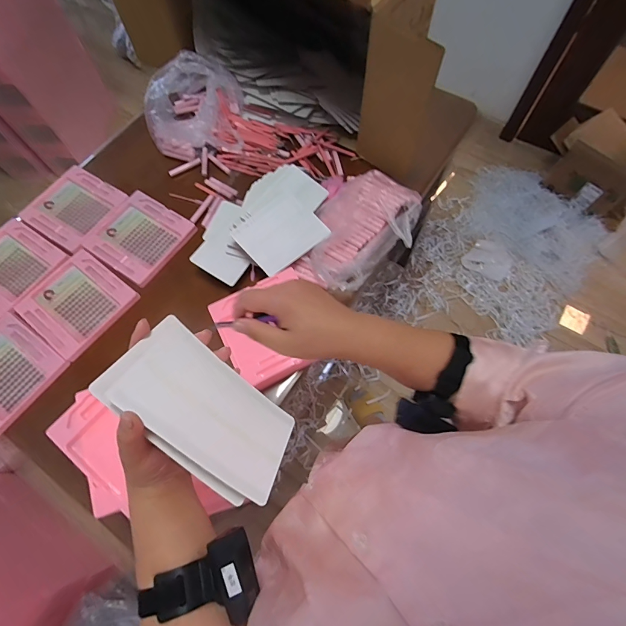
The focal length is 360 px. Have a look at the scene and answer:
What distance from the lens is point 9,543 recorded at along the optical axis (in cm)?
108.2

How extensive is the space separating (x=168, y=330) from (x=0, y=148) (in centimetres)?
225.3

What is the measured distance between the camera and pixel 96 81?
6.550ft

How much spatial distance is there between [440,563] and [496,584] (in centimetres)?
3.9

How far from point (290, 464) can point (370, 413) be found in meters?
0.37

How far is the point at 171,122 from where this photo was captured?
0.85 metres

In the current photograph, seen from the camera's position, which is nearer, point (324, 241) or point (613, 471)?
point (613, 471)

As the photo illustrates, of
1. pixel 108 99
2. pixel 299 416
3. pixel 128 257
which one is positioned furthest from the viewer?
pixel 108 99

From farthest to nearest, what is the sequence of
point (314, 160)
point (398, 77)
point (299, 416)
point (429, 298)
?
point (429, 298), point (299, 416), point (314, 160), point (398, 77)

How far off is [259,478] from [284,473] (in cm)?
112.5

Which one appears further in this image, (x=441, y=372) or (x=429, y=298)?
(x=429, y=298)

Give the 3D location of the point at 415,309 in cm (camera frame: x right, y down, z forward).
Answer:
(46.8, -1.8, 163.3)

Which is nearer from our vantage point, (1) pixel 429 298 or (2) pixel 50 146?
(1) pixel 429 298

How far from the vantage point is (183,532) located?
1.136 feet

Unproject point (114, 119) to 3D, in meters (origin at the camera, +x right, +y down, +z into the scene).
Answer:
(-1.199, -1.169, 2.166)

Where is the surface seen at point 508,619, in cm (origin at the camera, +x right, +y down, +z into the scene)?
(10.4, 16.2, 19.0)

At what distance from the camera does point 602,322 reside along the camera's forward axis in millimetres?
1551

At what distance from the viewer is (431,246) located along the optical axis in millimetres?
1743

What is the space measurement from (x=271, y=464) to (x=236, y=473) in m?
0.04

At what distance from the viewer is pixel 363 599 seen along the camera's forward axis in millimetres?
245

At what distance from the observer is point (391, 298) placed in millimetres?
1635

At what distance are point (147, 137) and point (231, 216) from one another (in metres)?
0.43

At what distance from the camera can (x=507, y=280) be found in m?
1.67
